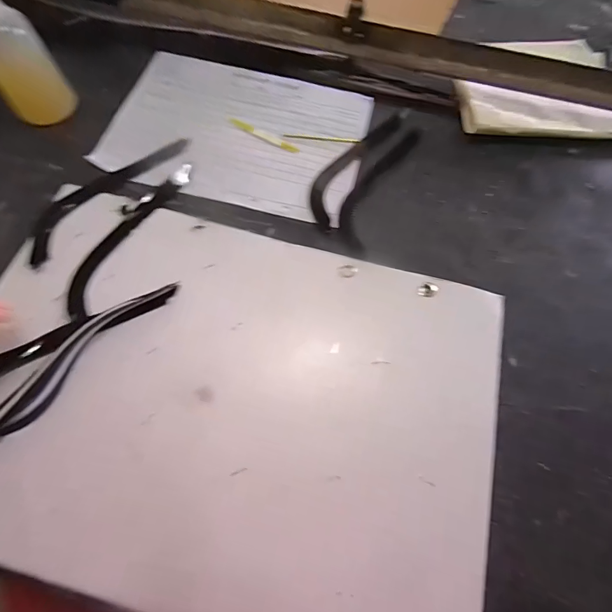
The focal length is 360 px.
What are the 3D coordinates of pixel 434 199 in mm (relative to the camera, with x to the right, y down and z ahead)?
(142, -118, 398)

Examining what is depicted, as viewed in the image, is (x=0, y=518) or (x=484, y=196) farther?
(x=484, y=196)

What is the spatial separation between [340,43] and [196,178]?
0.816 feet

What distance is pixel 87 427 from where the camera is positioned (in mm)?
295

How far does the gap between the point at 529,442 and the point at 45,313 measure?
440mm

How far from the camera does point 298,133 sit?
435 mm

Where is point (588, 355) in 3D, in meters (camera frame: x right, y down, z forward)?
(0.254, 0.045, 0.324)

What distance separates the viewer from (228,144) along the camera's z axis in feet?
1.362

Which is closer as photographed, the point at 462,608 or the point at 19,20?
the point at 462,608

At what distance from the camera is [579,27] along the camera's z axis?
561 mm

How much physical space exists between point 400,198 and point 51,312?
0.365 meters

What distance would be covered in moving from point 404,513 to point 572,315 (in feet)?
0.783

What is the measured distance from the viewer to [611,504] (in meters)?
0.287

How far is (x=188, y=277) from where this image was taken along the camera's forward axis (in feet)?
1.137

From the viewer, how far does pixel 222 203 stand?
38.8cm

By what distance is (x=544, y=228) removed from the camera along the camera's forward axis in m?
0.391

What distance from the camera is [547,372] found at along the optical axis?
1.060ft

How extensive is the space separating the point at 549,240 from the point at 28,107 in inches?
22.74

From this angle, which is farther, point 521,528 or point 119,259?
point 119,259

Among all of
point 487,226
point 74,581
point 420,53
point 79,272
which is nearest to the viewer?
point 74,581

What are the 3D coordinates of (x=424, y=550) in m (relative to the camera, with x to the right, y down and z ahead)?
(0.095, 0.196, 0.289)

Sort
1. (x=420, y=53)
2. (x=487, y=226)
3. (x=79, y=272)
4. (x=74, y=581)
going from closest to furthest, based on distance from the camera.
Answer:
(x=74, y=581)
(x=79, y=272)
(x=487, y=226)
(x=420, y=53)

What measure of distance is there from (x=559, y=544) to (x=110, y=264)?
45.3 centimetres
